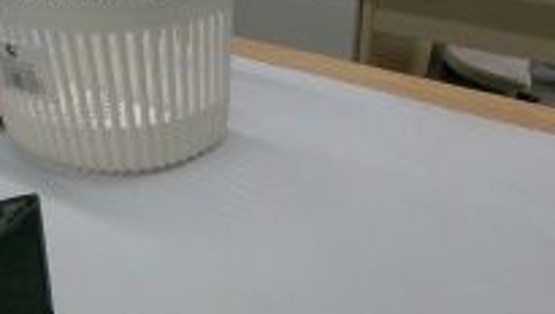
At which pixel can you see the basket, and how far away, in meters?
<101, 60>, 0.29 m

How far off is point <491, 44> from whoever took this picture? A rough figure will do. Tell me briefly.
Approximately 1.42 m.

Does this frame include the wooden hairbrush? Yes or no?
No.

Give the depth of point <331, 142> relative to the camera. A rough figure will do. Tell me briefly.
Approximately 0.36 m.

